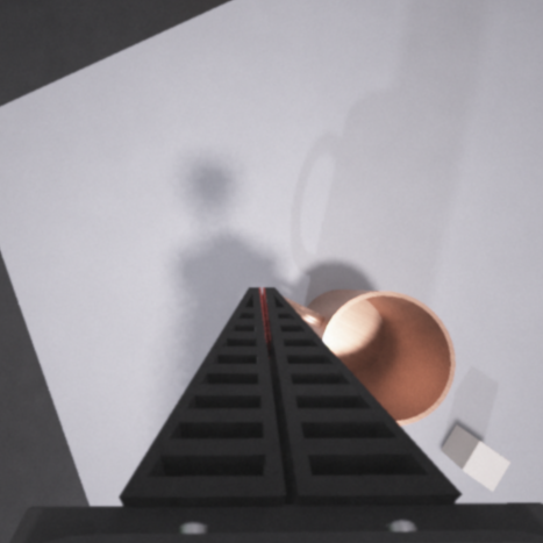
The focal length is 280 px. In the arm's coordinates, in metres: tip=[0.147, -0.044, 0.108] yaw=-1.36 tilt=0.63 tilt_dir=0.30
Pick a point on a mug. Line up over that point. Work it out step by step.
Mug: pixel (387, 347)
Where the gripper would land if it went straight down: (259, 289)
Gap right in the image ≈ 0.126 m
Gap up in the image ≈ -0.056 m
Image right, in the arm's axes = (cos(yaw), sin(yaw)) = (cos(-1.36), sin(-1.36)) = (0.209, -0.978)
Image up, in the arm's axes = (-sin(yaw), cos(yaw)) = (0.978, 0.209)
Move = gap right × image right + gap up × image up = 0.126 × (0.209, -0.978) + (-0.056) × (0.978, 0.209) = (-0.028, -0.135) m
Goal = tip + move = (0.147, -0.044) + (-0.028, -0.135) = (0.119, -0.179) m
Length of the move = √((-0.028)² + (-0.135)²) = 0.138 m
Lined up to begin with (within 0.02 m)? 0.138 ≥ 0.02, so no
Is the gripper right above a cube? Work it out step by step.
Cube: pixel (474, 457)
Where the gripper would land if it went straight down: (259, 289)
Gap right in the image ≈ 0.189 m
Gap up in the image ≈ -0.146 m
Image right, in the arm's axes = (cos(yaw), sin(yaw)) = (cos(-1.36), sin(-1.36)) = (0.209, -0.978)
Image up, in the arm's axes = (-sin(yaw), cos(yaw)) = (0.978, 0.209)
Move = gap right × image right + gap up × image up = 0.189 × (0.209, -0.978) + (-0.146) × (0.978, 0.209) = (-0.103, -0.215) m
Goal = tip + move = (0.147, -0.044) + (-0.103, -0.215) = (0.044, -0.259) m
Length of the move = √((-0.103)² + (-0.215)²) = 0.238 m
Lined up (within 0.02 m)? 0.238 ≥ 0.02, so no
